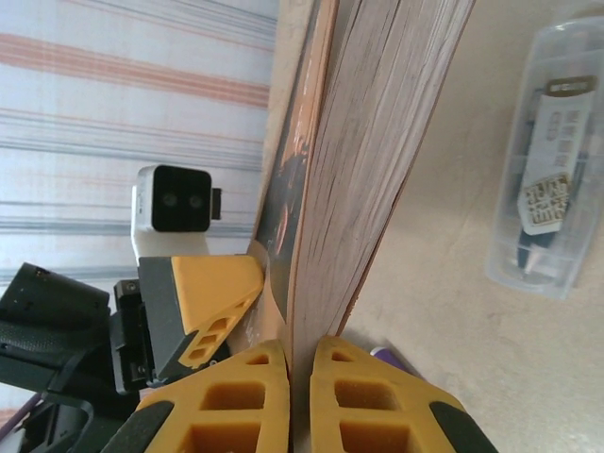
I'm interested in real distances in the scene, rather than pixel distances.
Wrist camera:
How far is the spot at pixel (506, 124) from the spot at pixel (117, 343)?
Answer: 23.7 cm
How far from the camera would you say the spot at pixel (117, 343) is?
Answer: 18.2 cm
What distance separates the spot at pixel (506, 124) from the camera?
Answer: 20.4 cm
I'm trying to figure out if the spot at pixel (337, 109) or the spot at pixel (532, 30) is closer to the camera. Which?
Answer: the spot at pixel (337, 109)
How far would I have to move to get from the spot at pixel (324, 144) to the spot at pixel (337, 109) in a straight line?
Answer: 0.8 cm
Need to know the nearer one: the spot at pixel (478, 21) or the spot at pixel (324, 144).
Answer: the spot at pixel (324, 144)
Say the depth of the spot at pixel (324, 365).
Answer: 7.6 cm
